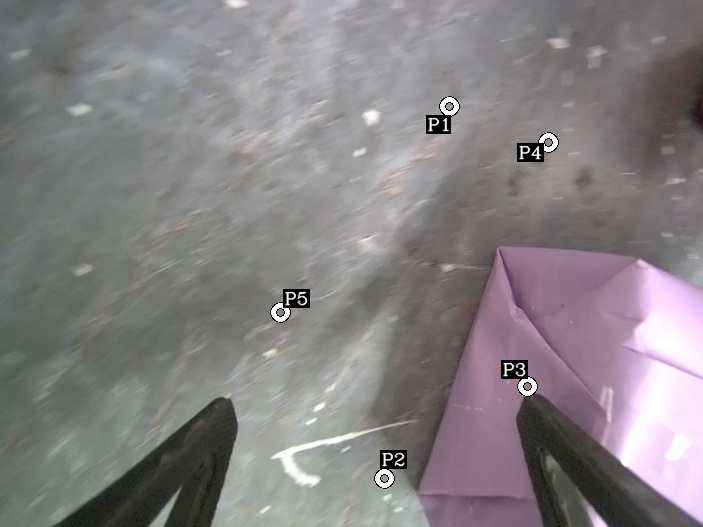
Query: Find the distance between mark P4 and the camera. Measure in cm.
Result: 15.0 cm
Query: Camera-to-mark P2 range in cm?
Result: 15.5 cm
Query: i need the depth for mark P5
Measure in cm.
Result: 14.0 cm
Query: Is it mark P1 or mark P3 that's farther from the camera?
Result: Mark P1
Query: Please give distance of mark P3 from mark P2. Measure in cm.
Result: 8.7 cm
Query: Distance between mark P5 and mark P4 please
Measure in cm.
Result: 16.3 cm
